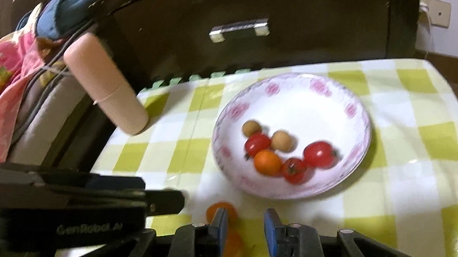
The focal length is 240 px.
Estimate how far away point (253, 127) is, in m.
0.282
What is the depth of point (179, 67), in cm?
41.5
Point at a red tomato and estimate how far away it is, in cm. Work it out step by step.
Position in the image: (318, 155)
Opposite edges: (316, 141), (321, 168)
Size in the image = √((321 − 316)² + (168 − 141)²) = 27 px
Actual size ≈ 2.8 cm
Distance = focal length × actual size / size in the image = 240 × 2.8 / 27 = 24.9 cm
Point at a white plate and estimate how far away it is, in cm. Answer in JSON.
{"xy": [314, 107], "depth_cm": 29.6}
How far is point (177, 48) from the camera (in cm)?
38.1
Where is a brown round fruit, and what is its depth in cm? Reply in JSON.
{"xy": [250, 128], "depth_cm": 28.2}
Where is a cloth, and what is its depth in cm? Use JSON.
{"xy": [421, 194], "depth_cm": 19.9}
